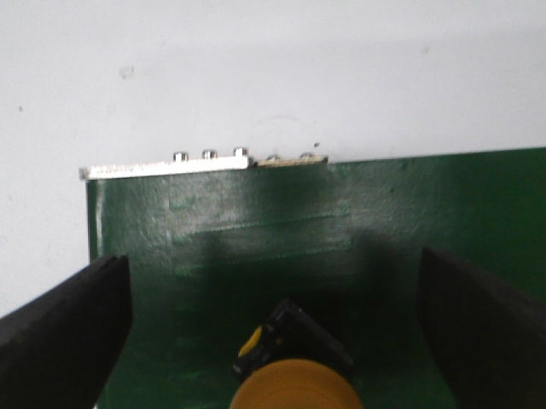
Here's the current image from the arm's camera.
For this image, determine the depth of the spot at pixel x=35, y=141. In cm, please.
26.3 cm

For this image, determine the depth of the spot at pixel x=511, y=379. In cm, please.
7.7 cm

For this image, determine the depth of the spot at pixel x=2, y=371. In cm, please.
6.3 cm

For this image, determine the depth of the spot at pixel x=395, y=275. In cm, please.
18.2 cm

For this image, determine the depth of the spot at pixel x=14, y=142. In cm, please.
26.3 cm

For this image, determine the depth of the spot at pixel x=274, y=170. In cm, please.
18.4 cm

